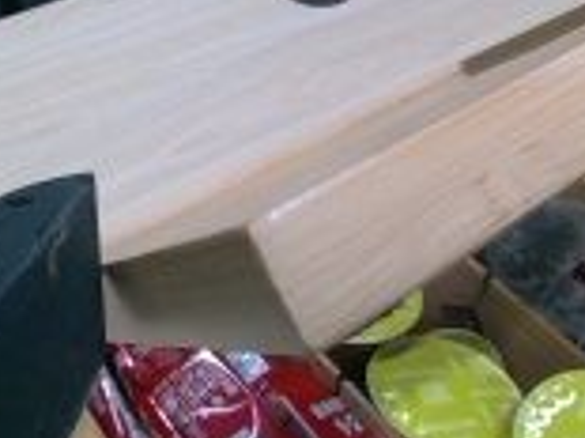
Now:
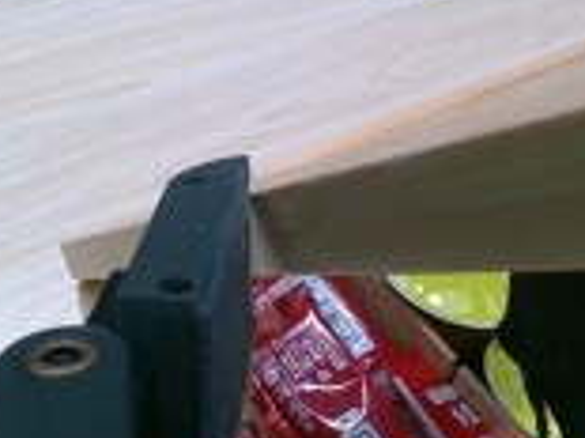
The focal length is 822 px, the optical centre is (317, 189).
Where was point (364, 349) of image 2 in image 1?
[259, 372]
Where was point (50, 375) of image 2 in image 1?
on the gripper
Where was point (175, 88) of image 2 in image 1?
[94, 127]
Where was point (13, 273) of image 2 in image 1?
out of view
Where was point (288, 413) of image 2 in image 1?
out of view
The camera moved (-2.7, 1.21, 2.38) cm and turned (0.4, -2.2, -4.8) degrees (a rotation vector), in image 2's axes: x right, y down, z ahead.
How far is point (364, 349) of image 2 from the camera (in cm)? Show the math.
Match in image 1: (259, 372)
Lens distortion: small
Without the rotation = (259, 372) rotated by (-0.4, 2.2, 4.8) degrees = (275, 373)
Parallax in x = 275 − 364 = -89 px
Pixels from centre = 275 − 317 = -42 px
Depth = (focal length × move right − pixels from centre × move ahead) ÷ parallax = (822 × (-2.7) − (-42) × 2.38) ÷ (-89) = (-2219.4 − (-99.96)) ÷ (-89) = -2119.44 ÷ (-89) = 23.8 cm
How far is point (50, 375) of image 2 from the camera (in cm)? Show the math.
Match in image 1: it moves with the camera, so can't triangulate
Depth ≈ 6.9 cm
